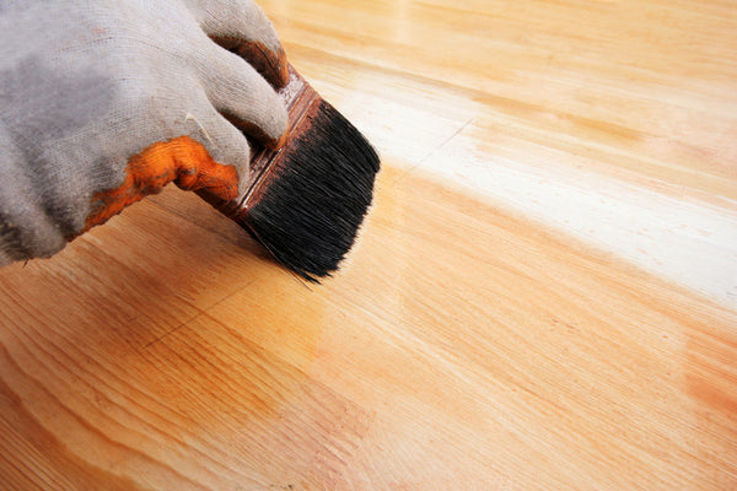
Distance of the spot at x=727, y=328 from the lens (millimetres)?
Looks like 278 millimetres.
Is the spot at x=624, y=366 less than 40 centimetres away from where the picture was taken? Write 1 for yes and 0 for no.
1
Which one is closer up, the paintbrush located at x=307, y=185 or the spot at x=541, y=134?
That would be the paintbrush located at x=307, y=185.
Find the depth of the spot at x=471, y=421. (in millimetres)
248 millimetres, roughly.
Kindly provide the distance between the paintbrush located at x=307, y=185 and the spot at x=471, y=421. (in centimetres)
Straight line: 13.2 centimetres.
